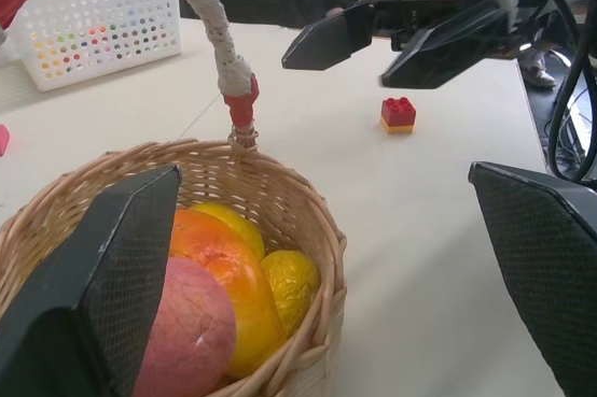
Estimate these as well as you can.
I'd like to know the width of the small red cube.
1.6 inches
